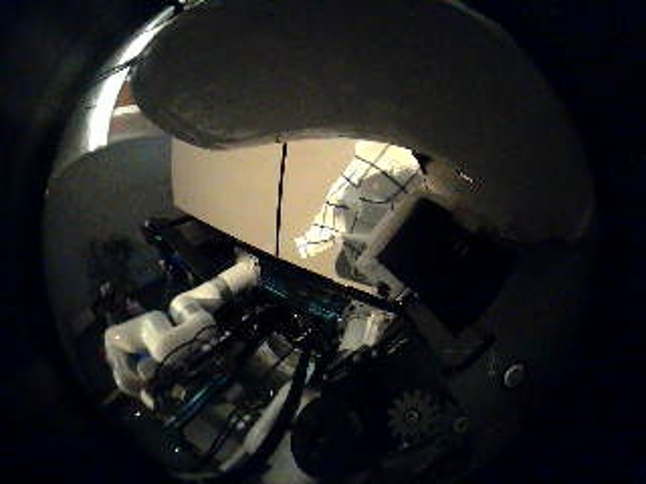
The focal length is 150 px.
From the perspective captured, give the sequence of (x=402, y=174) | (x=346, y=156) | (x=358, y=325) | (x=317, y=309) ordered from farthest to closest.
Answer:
(x=317, y=309) > (x=358, y=325) > (x=346, y=156) > (x=402, y=174)

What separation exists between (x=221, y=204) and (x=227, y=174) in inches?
4.39

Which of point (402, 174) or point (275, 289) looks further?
point (275, 289)

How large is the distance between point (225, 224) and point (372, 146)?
0.508m

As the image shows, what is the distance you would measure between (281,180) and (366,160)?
0.672ft

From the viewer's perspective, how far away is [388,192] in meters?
0.205

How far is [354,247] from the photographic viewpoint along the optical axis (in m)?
0.268

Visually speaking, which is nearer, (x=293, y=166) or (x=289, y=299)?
(x=293, y=166)

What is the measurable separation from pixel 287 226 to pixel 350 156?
21.3cm

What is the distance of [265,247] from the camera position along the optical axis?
0.416 m

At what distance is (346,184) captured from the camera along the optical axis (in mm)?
250

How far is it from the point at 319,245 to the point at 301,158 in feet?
0.616

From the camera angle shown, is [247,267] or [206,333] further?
[247,267]

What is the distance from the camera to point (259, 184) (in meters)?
0.364

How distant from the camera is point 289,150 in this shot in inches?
11.93

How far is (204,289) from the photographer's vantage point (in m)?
0.386

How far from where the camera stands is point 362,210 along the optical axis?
233mm

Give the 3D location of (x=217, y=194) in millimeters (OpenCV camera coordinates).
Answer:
(-371, -158, 459)

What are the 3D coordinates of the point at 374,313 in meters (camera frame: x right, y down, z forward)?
(0.145, 0.206, 0.383)

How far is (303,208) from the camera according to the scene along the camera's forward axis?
33.2cm

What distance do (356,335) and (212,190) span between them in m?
0.662

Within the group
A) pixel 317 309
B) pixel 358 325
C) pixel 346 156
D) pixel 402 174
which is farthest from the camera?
pixel 317 309

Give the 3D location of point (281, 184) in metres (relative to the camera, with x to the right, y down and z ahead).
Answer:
(-0.094, -0.128, 0.338)
